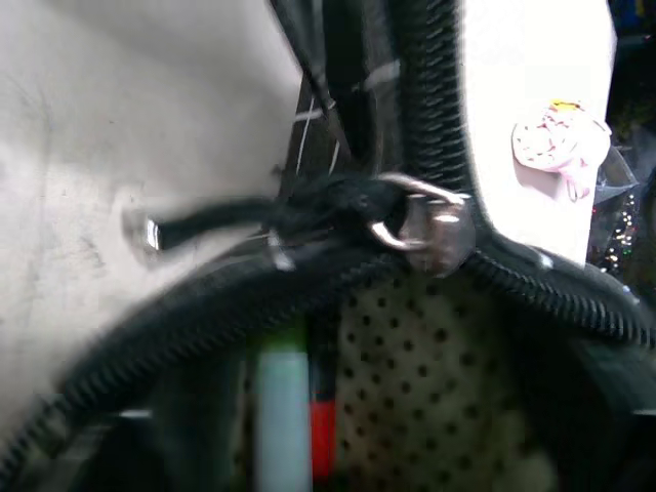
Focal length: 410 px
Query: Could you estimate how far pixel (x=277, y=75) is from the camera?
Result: Maybe 16.8 centimetres.
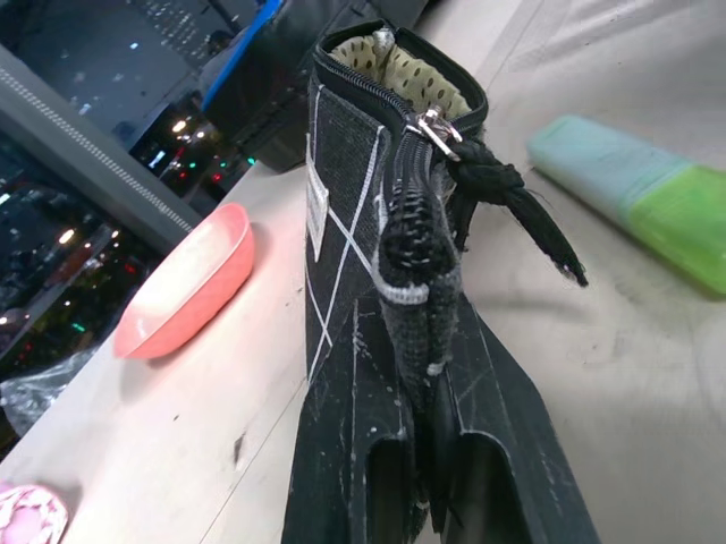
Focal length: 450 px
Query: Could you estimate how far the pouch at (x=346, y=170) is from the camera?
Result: Maybe 12.0 centimetres.
